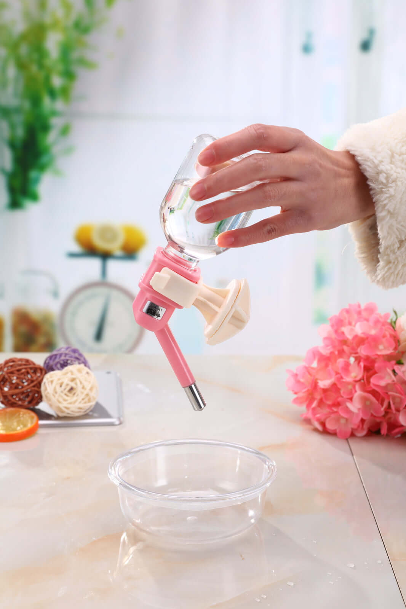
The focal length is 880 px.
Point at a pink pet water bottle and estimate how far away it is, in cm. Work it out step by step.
Position in the image: (184, 274)
Opposite edges: (194, 408), (196, 138)
Apparent span = sqrt((196 - 194)^2 + (408 - 138)^2) = 270 px
Physical span: about 22.0 cm
Depth = focal length * physical span / apparent span = 880 * 22.0 / 270 = 71.7 cm
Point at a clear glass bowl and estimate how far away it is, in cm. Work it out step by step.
Position in the image: (192, 489)
Opposite edges: (118, 489), (268, 487)
Apparent span = sqrt((268 - 118)^2 + (489 - 487)^2) = 150 px
Physical span: about 12.6 cm
Depth = focal length * physical span / apparent span = 880 * 12.6 / 150 = 73.9 cm
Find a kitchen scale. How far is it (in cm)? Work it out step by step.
Position in the image: (99, 313)
Opposite edges: (95, 253), (103, 352)
Apparent span = sqrt((103 - 95)^2 + (352 - 253)^2) = 99 px
Physical span: about 24.6 cm
Depth = focal length * physical span / apparent span = 880 * 24.6 / 99 = 218.7 cm
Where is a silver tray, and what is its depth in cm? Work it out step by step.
Position in the image: (98, 411)
Opposite edges: (40, 426), (122, 393)
Apparent span = sqrt((122 - 40)^2 + (426 - 393)^2) = 88 px
Physical span: about 9.7 cm
Depth = focal length * physical span / apparent span = 880 * 9.7 / 88 = 97.0 cm
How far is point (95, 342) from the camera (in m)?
2.212
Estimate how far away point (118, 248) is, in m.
2.183
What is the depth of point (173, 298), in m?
0.705
